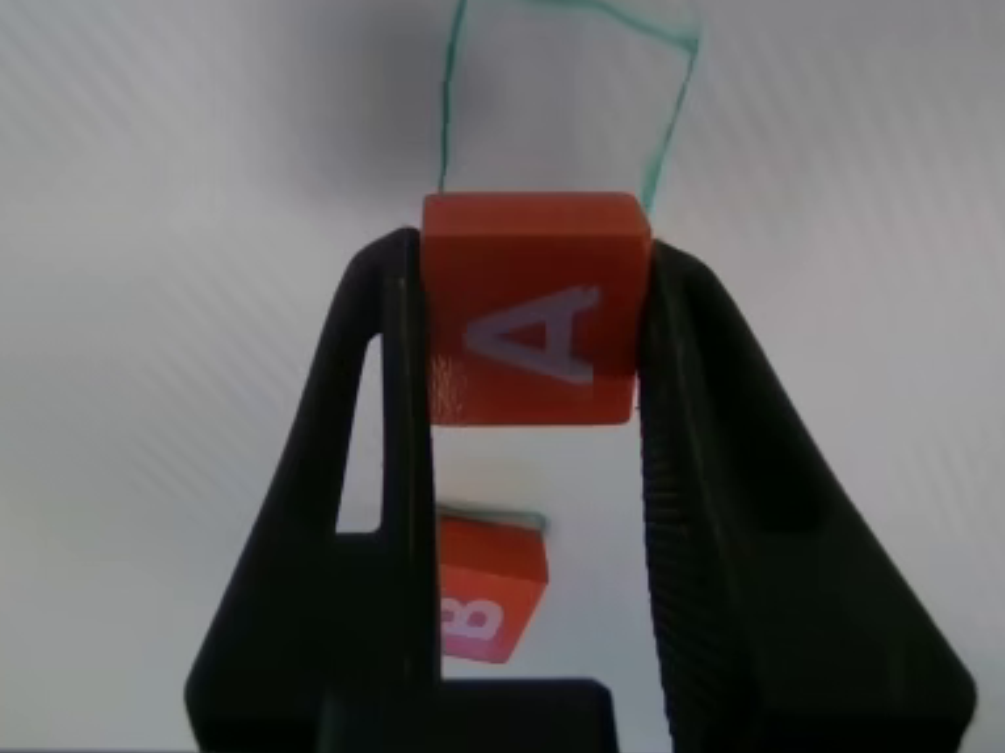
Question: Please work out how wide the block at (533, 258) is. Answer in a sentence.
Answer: A gripper closing on the block at (533, 258) needs an opening of about 1.1in.

